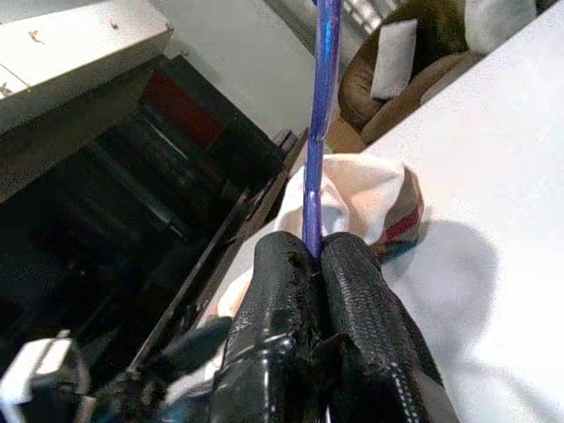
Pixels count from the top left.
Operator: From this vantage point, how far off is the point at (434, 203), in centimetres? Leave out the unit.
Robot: 39.8
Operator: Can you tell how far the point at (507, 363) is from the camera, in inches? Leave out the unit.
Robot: 8.6
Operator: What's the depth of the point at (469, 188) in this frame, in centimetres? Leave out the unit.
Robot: 36.7
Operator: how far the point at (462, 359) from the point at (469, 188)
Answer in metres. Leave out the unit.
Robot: 0.189
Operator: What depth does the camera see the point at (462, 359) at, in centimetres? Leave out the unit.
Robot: 24.3
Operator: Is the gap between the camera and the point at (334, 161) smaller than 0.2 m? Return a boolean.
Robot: False
